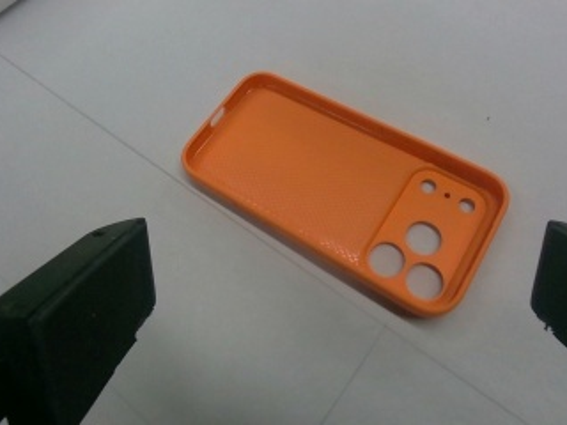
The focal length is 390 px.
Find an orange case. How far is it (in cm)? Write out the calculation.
Position in the image: (330, 176)
Endpoints: (206, 120), (480, 257)
Size in the image = √((480 - 206)² + (257 - 120)²) = 306 px
Real size ≈ 15.7 cm
Depth = focal length · real size / size in the image = 390 · 15.7 / 306 = 20.0 cm
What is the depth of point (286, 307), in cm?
17.8
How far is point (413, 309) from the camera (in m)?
0.170
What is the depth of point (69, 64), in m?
0.248
